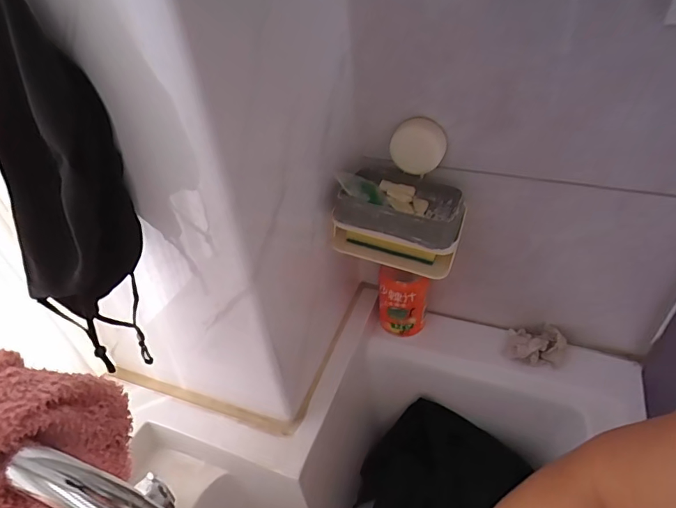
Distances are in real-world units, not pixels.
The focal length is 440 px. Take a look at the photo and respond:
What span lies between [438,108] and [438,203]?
96 mm

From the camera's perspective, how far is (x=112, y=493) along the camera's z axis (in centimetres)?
21.7

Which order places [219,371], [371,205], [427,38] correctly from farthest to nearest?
[219,371]
[371,205]
[427,38]

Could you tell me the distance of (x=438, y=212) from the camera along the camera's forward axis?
0.456 meters

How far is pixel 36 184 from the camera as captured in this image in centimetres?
29.7

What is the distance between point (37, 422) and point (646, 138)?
483 mm

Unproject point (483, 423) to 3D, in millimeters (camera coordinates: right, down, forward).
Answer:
(191, 223, 582)

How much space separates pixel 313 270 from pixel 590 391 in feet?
1.145

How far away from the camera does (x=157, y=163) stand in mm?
334

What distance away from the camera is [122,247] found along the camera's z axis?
1.136ft

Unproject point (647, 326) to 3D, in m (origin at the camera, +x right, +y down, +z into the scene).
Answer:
(0.350, 0.083, 0.503)

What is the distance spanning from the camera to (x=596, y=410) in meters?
0.499

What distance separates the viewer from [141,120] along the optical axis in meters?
0.306

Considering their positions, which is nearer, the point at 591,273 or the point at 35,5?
the point at 35,5

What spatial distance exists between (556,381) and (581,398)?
0.099 feet

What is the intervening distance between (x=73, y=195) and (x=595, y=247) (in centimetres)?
48.0

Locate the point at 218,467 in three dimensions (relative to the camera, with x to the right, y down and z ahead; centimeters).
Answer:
(-13.2, 23.5, 49.0)

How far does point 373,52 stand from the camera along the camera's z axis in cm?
41.7

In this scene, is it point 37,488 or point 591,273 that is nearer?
point 37,488

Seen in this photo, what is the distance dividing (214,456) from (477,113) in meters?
0.449

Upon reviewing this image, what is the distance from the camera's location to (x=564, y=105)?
1.282ft

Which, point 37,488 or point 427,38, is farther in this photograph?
point 427,38

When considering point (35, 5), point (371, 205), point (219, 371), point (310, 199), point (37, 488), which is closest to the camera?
point (37, 488)
